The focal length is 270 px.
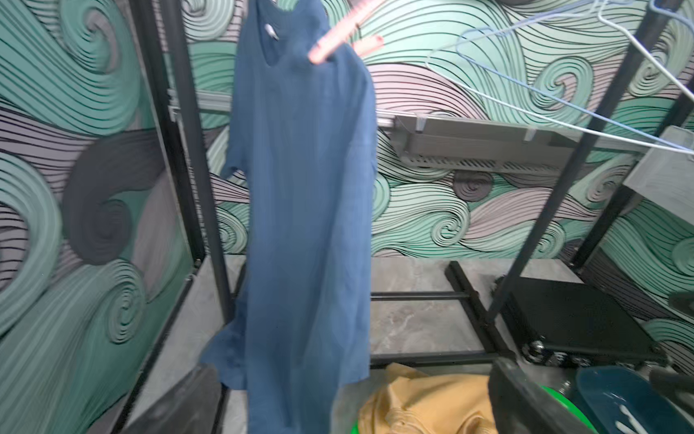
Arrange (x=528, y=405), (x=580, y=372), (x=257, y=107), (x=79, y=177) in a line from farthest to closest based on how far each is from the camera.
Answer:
(x=580, y=372), (x=79, y=177), (x=257, y=107), (x=528, y=405)

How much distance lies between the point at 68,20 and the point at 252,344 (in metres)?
0.502

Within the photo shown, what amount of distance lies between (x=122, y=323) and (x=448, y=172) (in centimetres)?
77.9

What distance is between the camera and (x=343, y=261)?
7.08 inches

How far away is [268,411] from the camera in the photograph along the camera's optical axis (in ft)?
1.471

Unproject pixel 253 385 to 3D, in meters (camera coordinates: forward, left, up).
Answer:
(0.466, 0.155, -0.264)

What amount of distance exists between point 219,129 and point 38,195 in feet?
1.132

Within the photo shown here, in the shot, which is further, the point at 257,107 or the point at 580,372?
the point at 580,372

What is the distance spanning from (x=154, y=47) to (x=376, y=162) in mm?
581

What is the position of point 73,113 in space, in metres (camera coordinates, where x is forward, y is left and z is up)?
(0.388, 0.378, 0.134)

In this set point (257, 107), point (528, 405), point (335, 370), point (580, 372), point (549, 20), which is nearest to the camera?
point (528, 405)

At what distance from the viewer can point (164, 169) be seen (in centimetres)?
62.3

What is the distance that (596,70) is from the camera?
24.31 inches

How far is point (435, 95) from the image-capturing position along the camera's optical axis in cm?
62.9

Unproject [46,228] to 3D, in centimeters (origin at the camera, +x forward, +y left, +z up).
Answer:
(35.6, 38.0, -1.3)

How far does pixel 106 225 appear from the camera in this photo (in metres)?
0.458

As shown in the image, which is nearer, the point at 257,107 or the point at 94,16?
the point at 257,107

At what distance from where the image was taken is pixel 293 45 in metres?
0.222

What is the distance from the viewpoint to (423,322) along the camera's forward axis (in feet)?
2.155

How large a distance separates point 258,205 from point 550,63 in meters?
0.693

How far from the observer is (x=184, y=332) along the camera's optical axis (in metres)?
0.582

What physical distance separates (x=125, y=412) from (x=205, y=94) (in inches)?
22.00

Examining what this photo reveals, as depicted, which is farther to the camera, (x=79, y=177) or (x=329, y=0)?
(x=329, y=0)
